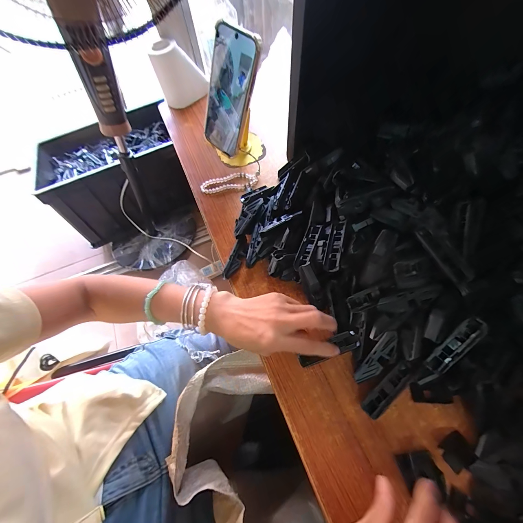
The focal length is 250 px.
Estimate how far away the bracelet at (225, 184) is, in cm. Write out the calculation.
Endpoints: (200, 186), (258, 180)
Actual size ~ 10.7 cm
Size in the image = sqrt((258 - 200)**2 + (186 - 180)**2) = 58 px
Distance = focal length * actual size / size in the image = 250 * 10.7 / 58 = 46.1 cm
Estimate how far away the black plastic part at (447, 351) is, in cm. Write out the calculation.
Endpoints: (417, 383), (482, 320)
Actual size ~ 10.0 cm
Size in the image = sqrt((482 - 417)**2 + (383 - 320)**2) = 91 px
Distance = focal length * actual size / size in the image = 250 * 10.0 / 91 = 27.5 cm
